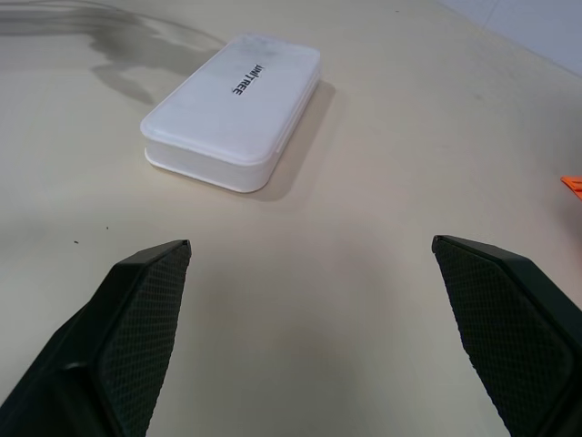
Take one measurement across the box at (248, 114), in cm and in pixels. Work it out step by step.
Actual span ≈ 7.7 cm
Edge pixels: (184, 82), (290, 135)
Span in pixels = √((290 - 184)² + (135 - 82)²) = 119 px
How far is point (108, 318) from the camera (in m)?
0.061
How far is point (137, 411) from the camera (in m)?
0.066
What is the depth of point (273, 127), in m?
0.212
